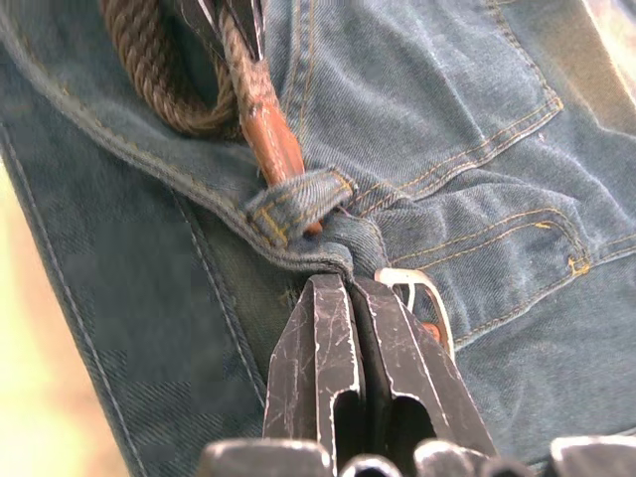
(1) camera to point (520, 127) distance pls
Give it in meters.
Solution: 0.196 m.
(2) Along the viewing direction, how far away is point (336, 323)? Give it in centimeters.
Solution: 6.9 cm.
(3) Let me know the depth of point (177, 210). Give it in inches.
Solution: 4.6 in.
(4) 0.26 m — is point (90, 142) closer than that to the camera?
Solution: Yes.
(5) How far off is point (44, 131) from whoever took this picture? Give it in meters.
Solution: 0.112 m.
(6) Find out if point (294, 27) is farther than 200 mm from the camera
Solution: No.
